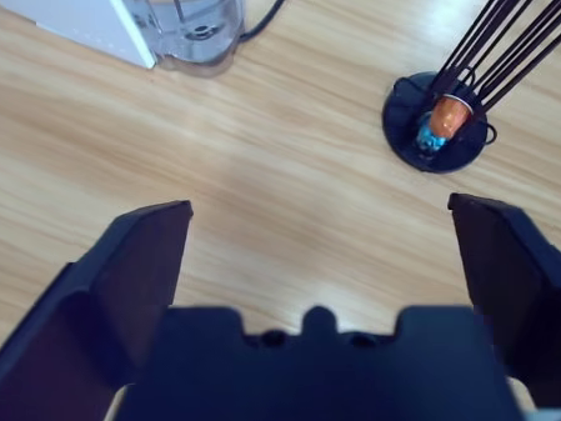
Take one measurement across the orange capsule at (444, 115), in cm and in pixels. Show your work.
Physical span ~ 2.6 cm
Edge pixels: (434, 109), (461, 125)
Span in the image = sqrt((461 - 434)**2 + (125 - 109)**2) = 31 px
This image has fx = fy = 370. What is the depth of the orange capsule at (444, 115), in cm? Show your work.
Depth = focal length * physical span / span in the image = 370 * 2.6 / 31 = 31.0 cm
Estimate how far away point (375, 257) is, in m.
0.35
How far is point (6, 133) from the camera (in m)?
0.34
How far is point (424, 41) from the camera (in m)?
0.41
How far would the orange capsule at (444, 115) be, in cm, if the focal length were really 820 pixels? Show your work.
Depth = focal length * physical span / span in the image = 820 * 2.6 / 31 = 68.8 cm
